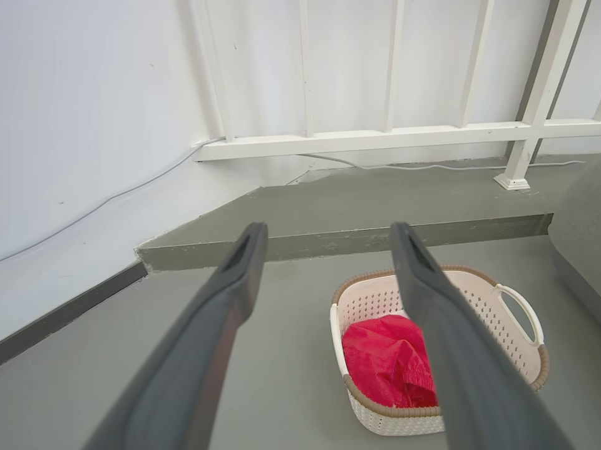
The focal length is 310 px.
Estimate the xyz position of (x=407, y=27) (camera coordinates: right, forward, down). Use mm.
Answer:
(307, 828, -567)

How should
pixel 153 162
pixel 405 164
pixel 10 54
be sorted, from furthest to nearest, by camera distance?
pixel 405 164 > pixel 153 162 > pixel 10 54

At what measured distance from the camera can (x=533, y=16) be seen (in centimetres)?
76.7

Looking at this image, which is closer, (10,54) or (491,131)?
(10,54)

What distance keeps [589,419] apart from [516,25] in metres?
0.951

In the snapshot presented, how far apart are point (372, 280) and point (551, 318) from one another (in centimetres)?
39.8

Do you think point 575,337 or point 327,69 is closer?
point 575,337

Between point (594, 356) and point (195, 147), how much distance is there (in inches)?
36.71

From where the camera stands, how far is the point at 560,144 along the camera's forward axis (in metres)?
0.996

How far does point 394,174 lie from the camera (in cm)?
98.5

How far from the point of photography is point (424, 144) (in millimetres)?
768

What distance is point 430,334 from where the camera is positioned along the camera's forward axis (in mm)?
76

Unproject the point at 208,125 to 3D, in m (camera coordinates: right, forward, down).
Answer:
(-0.225, 0.755, -0.246)

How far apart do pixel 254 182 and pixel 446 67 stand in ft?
2.281

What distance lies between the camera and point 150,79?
618 mm

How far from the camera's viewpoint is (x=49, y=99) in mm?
517

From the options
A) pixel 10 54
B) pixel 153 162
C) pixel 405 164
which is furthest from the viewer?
pixel 405 164

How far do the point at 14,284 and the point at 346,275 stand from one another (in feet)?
2.219

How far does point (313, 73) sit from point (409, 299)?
3.084 ft

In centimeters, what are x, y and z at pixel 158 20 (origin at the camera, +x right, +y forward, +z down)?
(-27.6, 58.3, -39.9)

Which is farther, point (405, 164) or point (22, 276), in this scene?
point (405, 164)

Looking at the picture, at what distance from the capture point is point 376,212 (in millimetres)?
814

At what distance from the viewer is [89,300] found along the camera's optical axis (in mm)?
712
